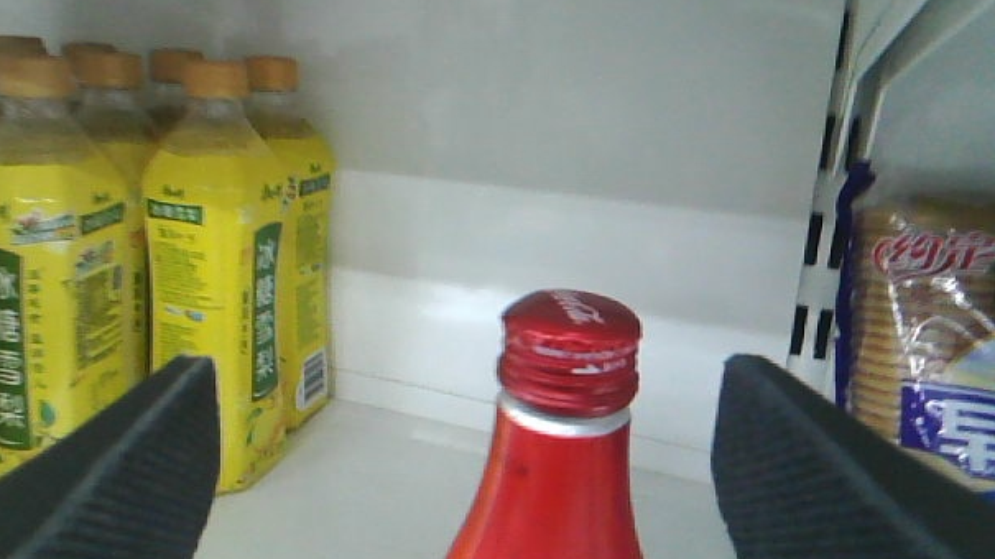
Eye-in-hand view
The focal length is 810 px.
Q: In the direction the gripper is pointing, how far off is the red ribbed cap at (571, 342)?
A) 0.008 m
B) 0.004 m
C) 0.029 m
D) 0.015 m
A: C) 0.029 m
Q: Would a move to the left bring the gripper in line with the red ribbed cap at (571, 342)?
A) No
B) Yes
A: A) No
